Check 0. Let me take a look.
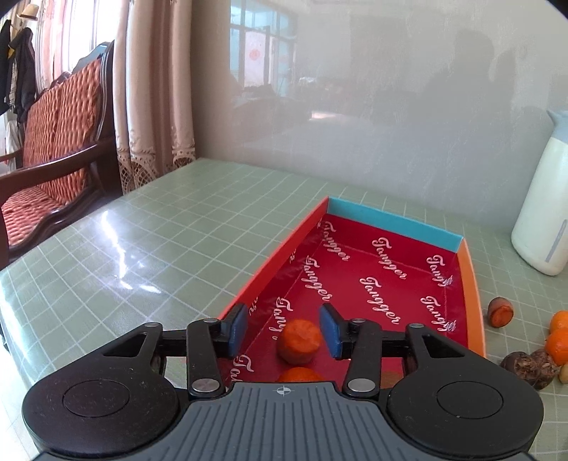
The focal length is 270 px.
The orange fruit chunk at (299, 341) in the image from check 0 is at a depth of 18 cm.
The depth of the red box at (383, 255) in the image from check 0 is 30 cm.
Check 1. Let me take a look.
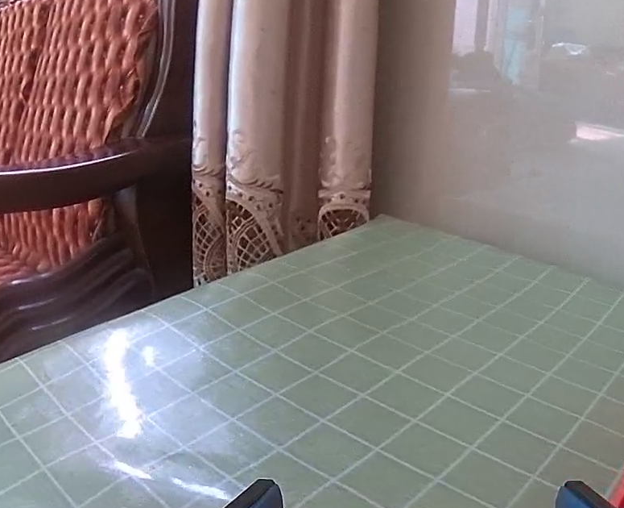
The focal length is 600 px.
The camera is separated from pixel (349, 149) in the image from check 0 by 48 cm.
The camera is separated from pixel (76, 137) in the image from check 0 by 60 cm.
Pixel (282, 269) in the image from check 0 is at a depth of 22 cm.
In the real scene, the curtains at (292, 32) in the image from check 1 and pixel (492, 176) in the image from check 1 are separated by 27 cm, point to point.
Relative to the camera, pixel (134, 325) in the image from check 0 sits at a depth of 20 cm.
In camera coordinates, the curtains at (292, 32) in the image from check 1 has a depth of 64 cm.
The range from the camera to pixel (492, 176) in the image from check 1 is 61 cm.
